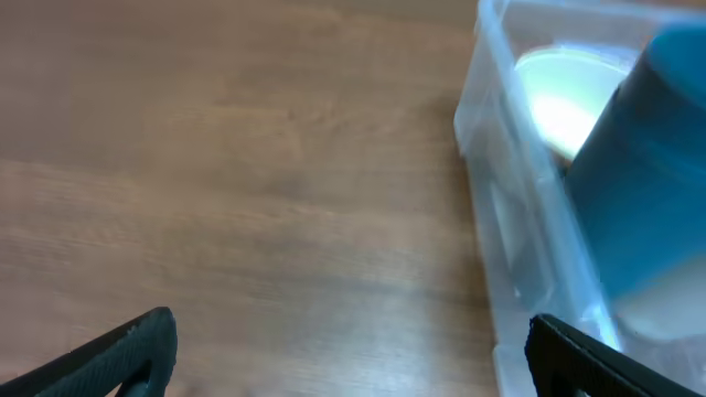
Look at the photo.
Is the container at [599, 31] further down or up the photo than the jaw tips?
up

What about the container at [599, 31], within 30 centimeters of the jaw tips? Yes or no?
no

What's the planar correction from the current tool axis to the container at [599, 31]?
24.3 centimeters right; 6.8 centimeters up

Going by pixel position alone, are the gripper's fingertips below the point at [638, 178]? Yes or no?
yes

